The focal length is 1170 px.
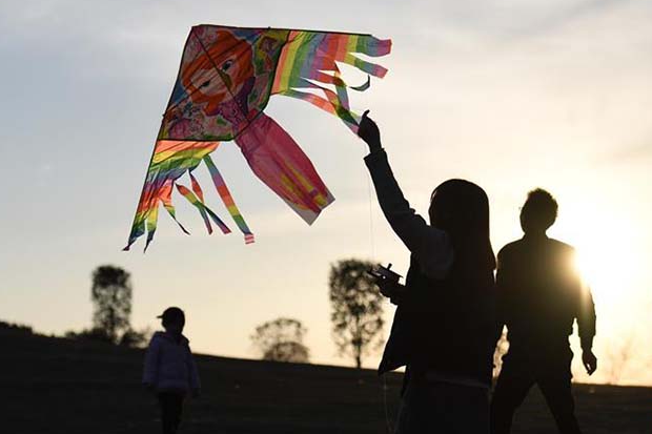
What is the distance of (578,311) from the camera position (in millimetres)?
8806

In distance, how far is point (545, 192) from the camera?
877cm

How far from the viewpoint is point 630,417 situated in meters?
17.9

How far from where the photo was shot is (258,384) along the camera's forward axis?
27.2 metres

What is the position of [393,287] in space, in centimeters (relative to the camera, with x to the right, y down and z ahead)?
(31, 32, 531)

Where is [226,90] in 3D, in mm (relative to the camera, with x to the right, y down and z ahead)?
(-571, -726, 6726)

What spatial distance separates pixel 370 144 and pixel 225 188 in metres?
1.69

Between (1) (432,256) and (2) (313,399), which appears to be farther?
(2) (313,399)

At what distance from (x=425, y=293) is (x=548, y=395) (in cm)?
383

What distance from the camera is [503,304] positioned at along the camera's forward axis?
28.9ft

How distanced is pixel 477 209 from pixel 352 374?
93.6ft

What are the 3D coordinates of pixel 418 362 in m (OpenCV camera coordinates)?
(0.41, 0.65, 5.20)

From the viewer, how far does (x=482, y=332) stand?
5260 mm

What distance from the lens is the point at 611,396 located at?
75.7 feet

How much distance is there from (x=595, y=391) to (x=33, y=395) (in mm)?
11919

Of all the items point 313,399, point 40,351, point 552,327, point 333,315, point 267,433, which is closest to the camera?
point 552,327

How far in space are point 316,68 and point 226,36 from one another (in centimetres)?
59

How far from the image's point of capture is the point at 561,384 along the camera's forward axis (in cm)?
861

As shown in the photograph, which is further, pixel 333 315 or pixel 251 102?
pixel 333 315

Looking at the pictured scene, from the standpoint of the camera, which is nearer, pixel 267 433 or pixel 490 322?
pixel 490 322

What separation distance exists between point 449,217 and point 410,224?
31 cm

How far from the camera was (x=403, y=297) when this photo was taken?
526 centimetres

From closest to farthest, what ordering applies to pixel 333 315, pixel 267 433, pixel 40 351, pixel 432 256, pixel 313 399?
pixel 432 256, pixel 267 433, pixel 313 399, pixel 40 351, pixel 333 315
